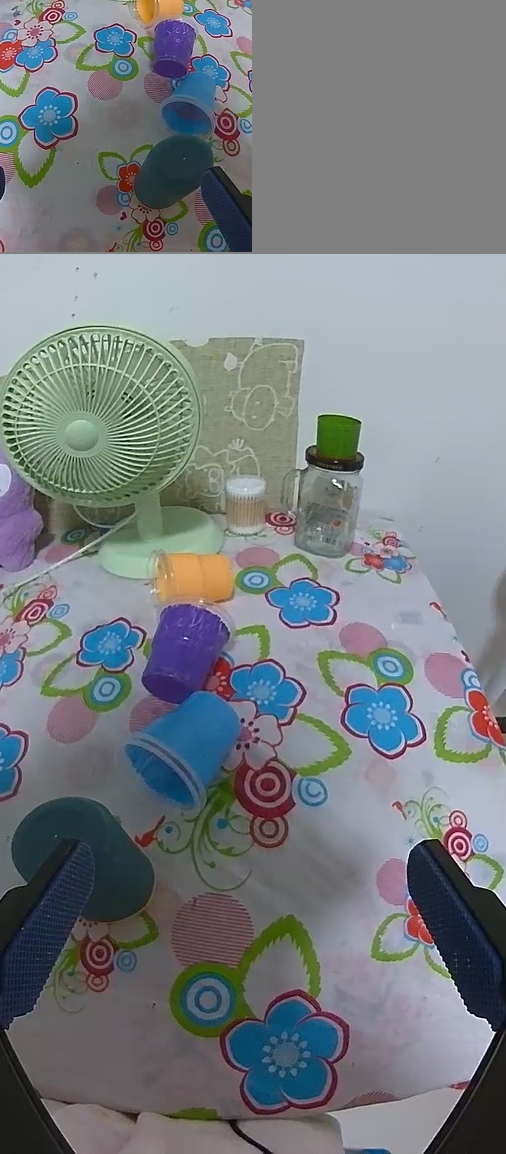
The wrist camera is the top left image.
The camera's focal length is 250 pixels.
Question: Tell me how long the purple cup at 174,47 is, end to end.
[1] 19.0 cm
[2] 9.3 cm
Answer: 2

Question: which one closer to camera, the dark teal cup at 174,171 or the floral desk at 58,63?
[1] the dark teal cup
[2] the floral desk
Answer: 1

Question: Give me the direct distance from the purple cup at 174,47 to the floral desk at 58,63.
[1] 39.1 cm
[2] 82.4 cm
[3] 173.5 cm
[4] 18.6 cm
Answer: 4

